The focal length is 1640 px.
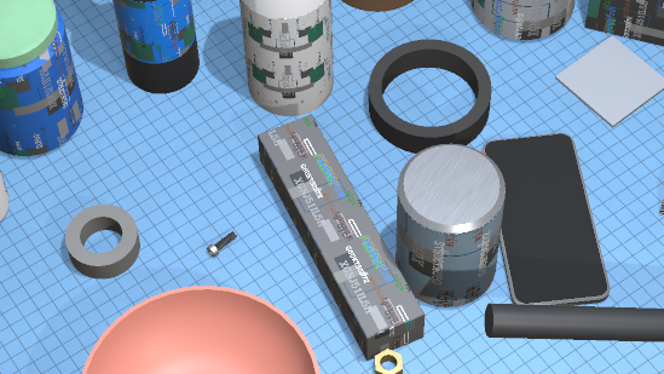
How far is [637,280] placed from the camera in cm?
121.4

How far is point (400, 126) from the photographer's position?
1.265m

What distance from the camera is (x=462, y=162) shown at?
1141 millimetres

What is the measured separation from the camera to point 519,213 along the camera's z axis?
1.238 meters

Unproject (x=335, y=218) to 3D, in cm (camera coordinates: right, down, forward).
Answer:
(0.3, 2.3, 120.6)

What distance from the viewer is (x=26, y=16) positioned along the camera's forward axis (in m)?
1.200

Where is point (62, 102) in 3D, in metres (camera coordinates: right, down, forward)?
(-0.207, -0.065, 1.249)

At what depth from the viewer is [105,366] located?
1.148 meters

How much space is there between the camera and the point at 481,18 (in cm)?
133.7

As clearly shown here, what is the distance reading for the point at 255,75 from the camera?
1.275m

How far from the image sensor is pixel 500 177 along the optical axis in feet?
3.725
